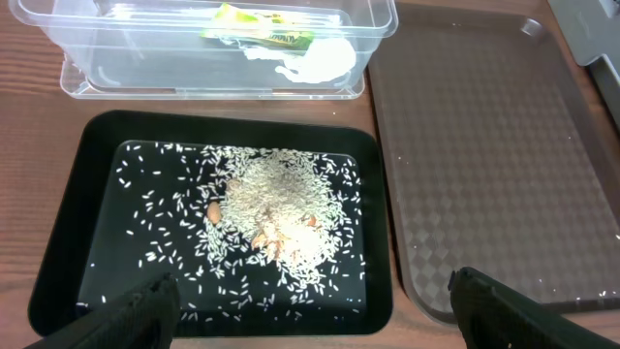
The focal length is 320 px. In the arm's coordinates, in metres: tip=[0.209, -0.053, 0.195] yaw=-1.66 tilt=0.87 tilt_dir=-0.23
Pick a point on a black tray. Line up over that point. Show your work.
Black tray: at (84, 271)
Where the gripper would land: (270, 301)
Offset right in the image ≈ -0.158 m
Offset up in the image ≈ 0.019 m
Image right, in the arm's axes = (cos(yaw), sin(yaw)) = (cos(-1.66), sin(-1.66)) = (-0.089, -0.996)
Image up, in the arm's axes = (-sin(yaw), cos(yaw)) = (0.996, -0.089)
Move = offset right * image right + offset up * image up = -0.158 * (-0.089, -0.996) + 0.019 * (0.996, -0.089) = (0.033, 0.156) m
New position = tip + move = (0.209, -0.053) + (0.033, 0.156) = (0.242, 0.103) m
Length of the move = sqrt(0.033^2 + 0.156^2) = 0.159 m
Lined up before moving (within 0.02 m)? 0.159 >= 0.02, so no
